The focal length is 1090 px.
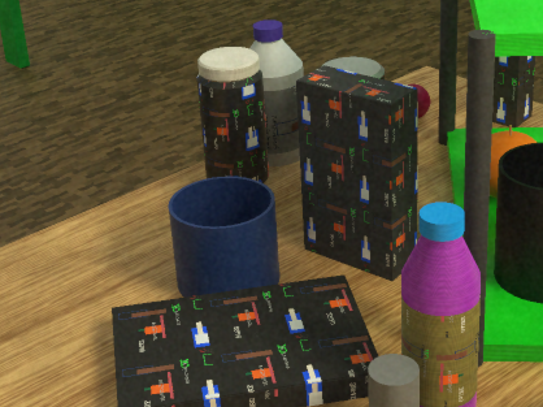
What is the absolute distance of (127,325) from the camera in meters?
0.873

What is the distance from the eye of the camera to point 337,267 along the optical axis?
0.969m

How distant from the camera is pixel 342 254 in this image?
0.968 meters

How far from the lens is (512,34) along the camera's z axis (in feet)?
2.329

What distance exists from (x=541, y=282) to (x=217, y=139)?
0.357 meters

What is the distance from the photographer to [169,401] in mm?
788

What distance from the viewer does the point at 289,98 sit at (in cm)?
111.3

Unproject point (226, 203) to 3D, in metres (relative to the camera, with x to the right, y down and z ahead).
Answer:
(-0.040, 0.000, 0.973)

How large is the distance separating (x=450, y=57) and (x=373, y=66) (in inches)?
4.30

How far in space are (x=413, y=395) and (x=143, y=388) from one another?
0.657 feet

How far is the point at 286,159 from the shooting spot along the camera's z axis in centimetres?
114.4

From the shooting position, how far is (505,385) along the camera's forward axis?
0.814 meters

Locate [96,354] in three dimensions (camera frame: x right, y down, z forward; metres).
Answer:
(-0.140, 0.121, 0.877)

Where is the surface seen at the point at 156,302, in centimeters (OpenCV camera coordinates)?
(-9.5, 8.1, 89.9)

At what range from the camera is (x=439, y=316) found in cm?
73.4
